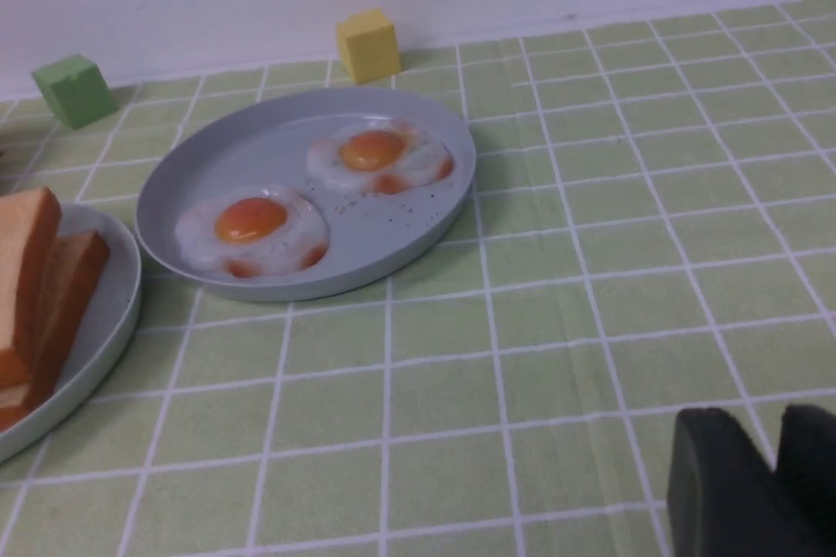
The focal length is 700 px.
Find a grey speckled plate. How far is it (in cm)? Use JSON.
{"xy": [248, 149], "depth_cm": 44.4}
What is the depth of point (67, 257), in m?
0.356
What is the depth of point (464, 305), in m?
0.332
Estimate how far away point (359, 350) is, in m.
0.317
